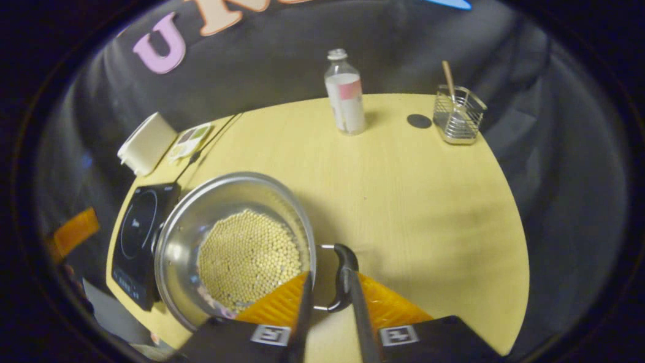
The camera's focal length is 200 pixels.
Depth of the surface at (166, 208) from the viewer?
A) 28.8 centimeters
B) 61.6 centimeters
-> A) 28.8 centimeters
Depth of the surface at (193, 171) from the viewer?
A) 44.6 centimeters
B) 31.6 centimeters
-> A) 44.6 centimeters
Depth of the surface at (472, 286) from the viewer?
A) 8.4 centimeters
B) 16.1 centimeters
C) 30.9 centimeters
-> B) 16.1 centimeters
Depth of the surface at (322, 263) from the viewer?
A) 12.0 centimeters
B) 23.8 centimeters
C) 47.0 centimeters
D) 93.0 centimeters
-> B) 23.8 centimeters
